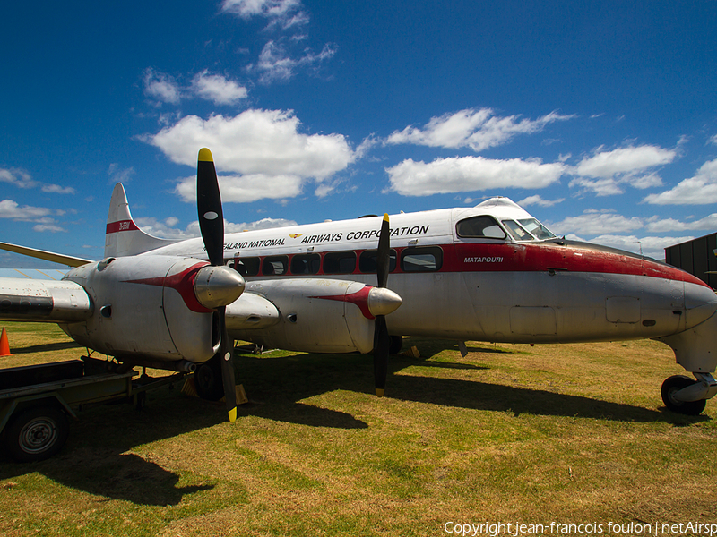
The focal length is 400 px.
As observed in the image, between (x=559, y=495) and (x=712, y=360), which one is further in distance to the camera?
(x=712, y=360)

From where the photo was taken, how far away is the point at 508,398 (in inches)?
280

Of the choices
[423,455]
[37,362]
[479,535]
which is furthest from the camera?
[37,362]

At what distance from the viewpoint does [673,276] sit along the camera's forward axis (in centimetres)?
625

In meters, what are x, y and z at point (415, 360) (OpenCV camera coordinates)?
(1.53, 2.49, 10.89)

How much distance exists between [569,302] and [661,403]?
2386 mm

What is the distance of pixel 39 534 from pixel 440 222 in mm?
6972

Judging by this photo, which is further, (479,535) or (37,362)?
(37,362)

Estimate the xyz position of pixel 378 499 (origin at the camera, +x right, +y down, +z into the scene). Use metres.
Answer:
(0.19, 2.20, 3.80)

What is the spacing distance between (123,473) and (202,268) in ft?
7.93

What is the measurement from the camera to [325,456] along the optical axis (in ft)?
15.6

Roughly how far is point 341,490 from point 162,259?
3.67m

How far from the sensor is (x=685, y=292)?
20.0 feet

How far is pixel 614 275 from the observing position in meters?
6.33

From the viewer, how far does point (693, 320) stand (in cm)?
609

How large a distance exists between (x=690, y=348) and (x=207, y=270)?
7.15 m

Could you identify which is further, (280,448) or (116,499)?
(280,448)

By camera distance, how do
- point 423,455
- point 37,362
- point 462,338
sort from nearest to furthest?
point 423,455
point 462,338
point 37,362

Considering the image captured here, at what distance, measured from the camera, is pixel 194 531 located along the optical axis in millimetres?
3270

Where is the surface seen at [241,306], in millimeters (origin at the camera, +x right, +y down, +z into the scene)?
(-1927, 628, 6519)

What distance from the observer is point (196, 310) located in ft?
16.1

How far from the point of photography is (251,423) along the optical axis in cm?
586

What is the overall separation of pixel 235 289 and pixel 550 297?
4944mm
